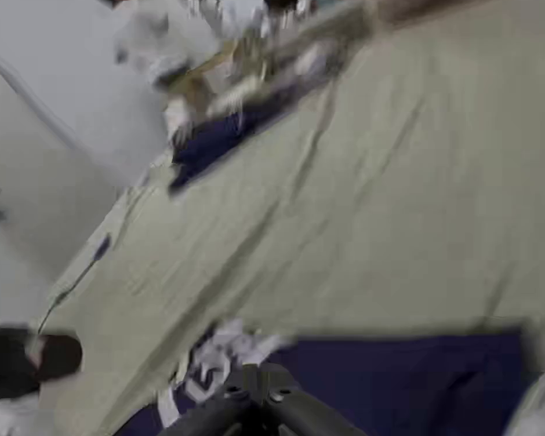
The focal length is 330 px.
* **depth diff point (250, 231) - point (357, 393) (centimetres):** 27.1
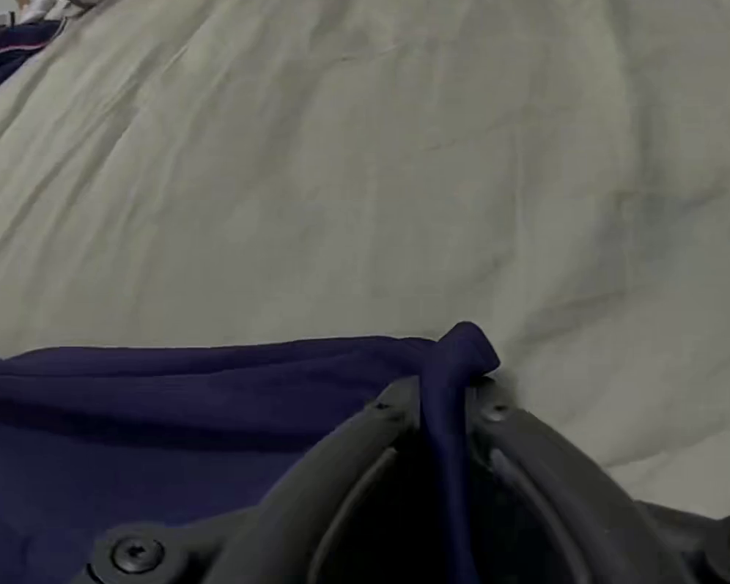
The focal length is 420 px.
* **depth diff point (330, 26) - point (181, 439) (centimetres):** 8.9
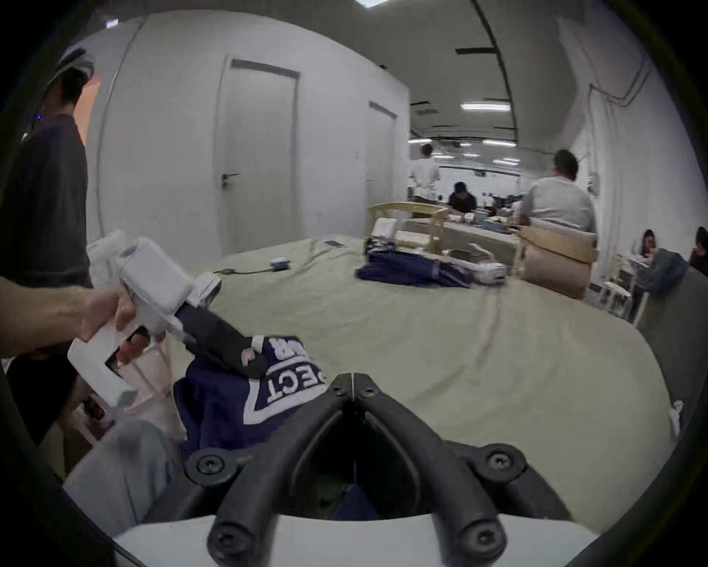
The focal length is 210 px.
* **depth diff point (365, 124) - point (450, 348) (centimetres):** 203.8
